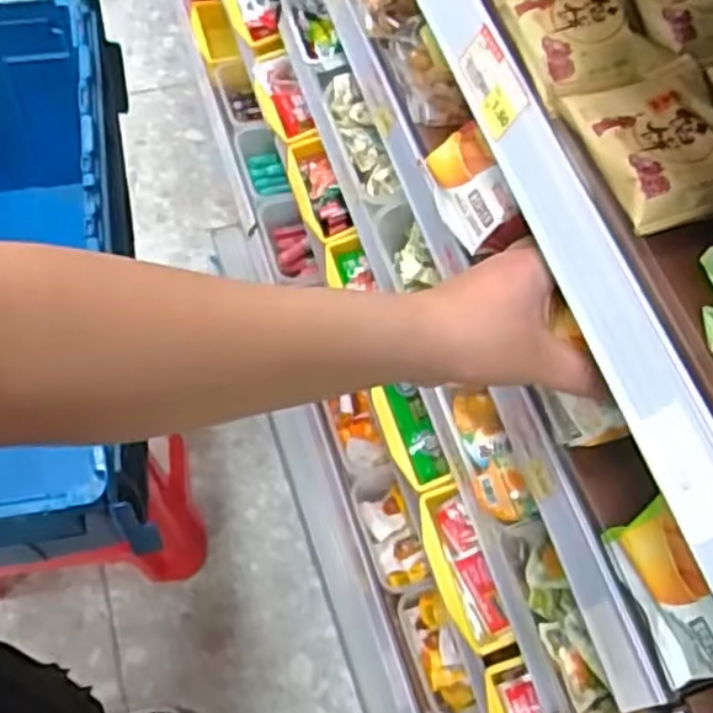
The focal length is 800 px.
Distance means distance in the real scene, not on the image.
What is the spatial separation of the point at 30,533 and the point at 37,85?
0.574 meters

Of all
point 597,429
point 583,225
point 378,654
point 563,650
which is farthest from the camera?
point 378,654

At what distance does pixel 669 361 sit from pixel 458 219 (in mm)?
229

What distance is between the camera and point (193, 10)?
1712 millimetres

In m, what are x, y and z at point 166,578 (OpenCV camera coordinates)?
(-0.312, 0.364, 1.362)

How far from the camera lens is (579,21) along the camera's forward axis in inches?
18.63

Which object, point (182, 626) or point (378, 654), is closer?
point (378, 654)

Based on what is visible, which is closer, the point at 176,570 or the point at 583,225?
the point at 583,225

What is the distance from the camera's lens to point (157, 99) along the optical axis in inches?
74.72

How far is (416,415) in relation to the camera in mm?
1012

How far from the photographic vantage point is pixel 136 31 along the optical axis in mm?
2057

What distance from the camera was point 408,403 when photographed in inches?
39.77

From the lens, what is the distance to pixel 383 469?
4.064ft

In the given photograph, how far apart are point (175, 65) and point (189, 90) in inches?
3.40

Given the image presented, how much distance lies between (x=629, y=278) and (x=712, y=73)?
0.146m

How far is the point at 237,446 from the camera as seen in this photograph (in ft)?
4.920

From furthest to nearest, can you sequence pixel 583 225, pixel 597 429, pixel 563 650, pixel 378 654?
pixel 378 654
pixel 563 650
pixel 597 429
pixel 583 225

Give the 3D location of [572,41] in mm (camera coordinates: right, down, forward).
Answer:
(130, -191, 470)

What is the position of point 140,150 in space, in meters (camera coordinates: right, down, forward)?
(-0.493, -0.472, 1.836)

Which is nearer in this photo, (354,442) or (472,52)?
(472,52)

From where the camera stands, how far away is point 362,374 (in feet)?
1.457

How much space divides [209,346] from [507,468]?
14.19 inches

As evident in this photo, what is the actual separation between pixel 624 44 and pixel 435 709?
3.108 feet
